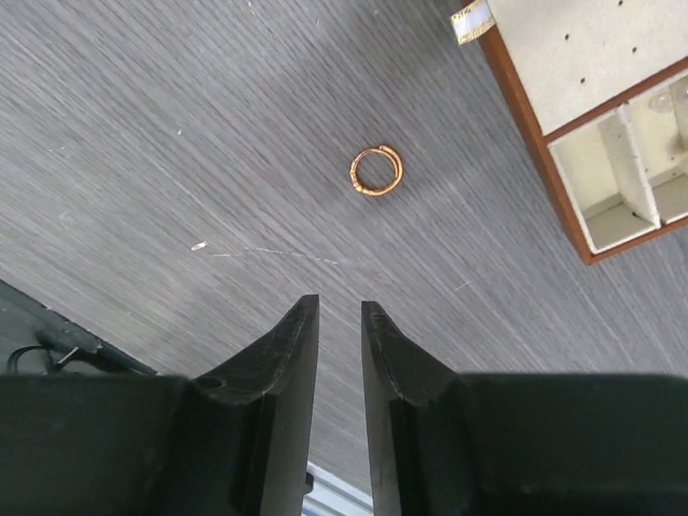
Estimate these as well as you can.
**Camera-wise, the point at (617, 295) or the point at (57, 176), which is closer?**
point at (57, 176)

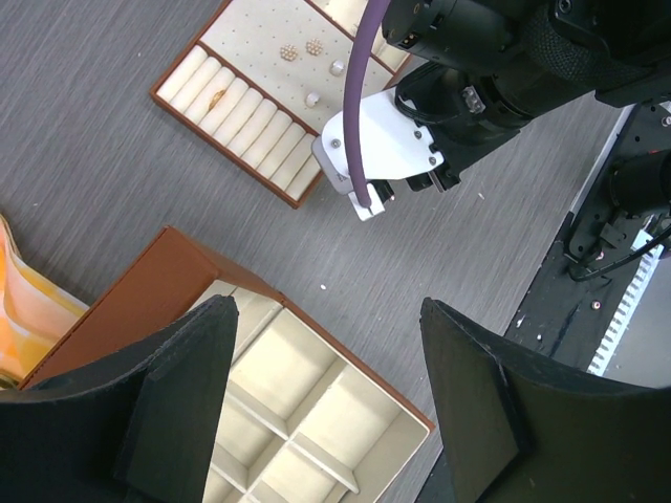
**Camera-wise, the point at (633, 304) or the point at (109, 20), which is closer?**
point at (109, 20)

